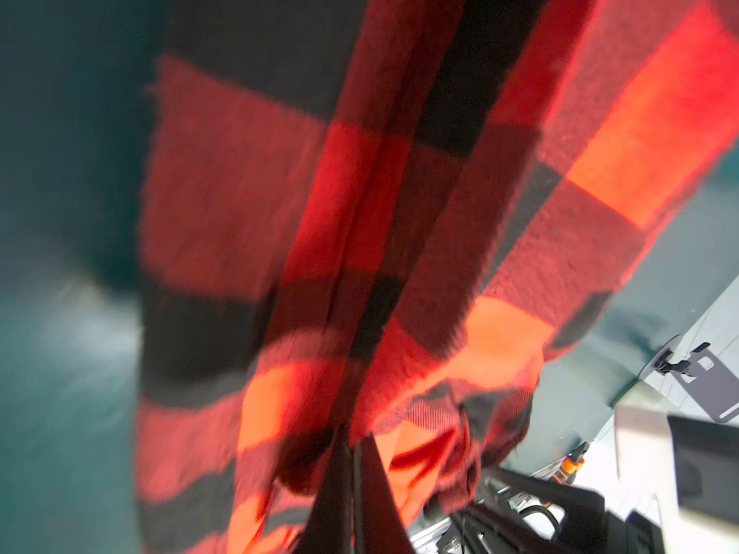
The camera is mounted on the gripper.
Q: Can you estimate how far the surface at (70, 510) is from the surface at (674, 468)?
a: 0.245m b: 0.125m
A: a
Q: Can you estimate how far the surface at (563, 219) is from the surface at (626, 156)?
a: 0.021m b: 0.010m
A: a
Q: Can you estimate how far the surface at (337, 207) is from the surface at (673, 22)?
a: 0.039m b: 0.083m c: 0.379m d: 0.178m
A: b
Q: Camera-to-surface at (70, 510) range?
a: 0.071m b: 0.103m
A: b
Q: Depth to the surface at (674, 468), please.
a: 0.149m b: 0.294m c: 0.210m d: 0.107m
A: a
